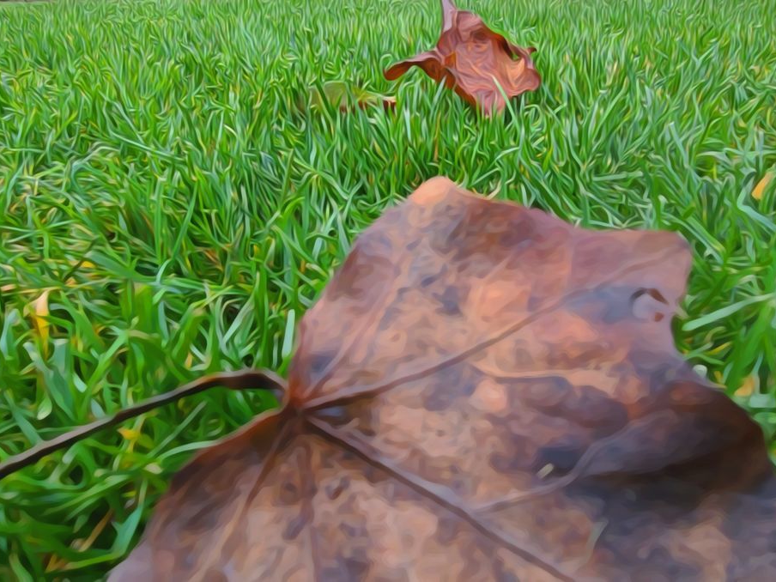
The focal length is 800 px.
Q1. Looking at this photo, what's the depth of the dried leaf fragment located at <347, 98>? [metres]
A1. The dried leaf fragment located at <347, 98> lies at roughly 0.521 metres from the camera.

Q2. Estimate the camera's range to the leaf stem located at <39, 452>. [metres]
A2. The camera sees the leaf stem located at <39, 452> at a depth of 0.165 metres.

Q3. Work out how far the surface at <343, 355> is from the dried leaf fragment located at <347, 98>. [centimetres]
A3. Going straight from the surface at <343, 355> to the dried leaf fragment located at <347, 98> covers 36.3 centimetres.

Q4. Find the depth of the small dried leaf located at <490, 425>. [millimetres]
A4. Along the camera's viewing axis, the small dried leaf located at <490, 425> is 167 millimetres out.

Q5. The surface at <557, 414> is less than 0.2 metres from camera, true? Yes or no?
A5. yes

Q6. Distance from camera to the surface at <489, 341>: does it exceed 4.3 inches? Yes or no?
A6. yes

